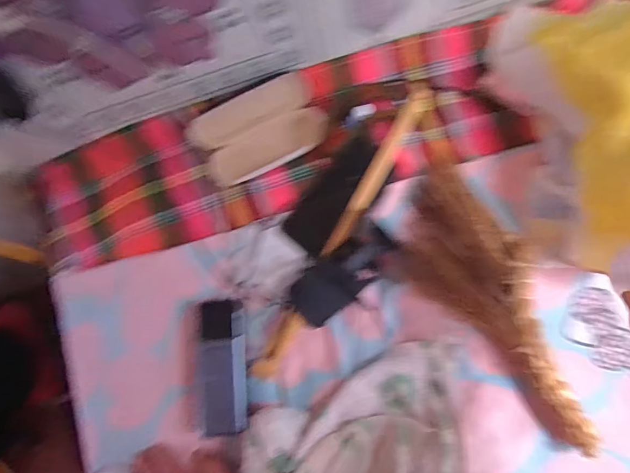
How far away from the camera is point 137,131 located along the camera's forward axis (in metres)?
0.526

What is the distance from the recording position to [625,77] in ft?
1.233

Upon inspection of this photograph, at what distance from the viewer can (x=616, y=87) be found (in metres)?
0.382

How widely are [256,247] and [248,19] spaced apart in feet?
0.869

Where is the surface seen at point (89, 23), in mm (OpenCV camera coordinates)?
(-203, -193, 365)

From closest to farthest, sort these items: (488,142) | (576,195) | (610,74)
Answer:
(610,74)
(576,195)
(488,142)

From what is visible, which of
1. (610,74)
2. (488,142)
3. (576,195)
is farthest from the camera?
(488,142)

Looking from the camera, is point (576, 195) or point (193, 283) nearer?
point (576, 195)

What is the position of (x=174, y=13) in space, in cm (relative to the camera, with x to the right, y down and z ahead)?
(-13.7, -21.8, 39.0)

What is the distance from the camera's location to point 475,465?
1.452 ft

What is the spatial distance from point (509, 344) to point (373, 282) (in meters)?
0.175

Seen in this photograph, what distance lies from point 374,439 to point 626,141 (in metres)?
0.430

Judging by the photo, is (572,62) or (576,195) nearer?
(572,62)

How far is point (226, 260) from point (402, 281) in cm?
23.4

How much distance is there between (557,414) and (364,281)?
26.7cm

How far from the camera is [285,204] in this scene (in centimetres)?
52.7

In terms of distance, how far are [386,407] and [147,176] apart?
1.438 feet

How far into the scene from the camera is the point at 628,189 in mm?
389

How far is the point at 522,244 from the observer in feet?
1.524

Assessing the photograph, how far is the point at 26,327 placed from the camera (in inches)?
36.61

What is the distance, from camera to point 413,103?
0.511 meters

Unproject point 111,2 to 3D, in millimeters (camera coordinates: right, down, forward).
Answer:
(-182, -209, 360)
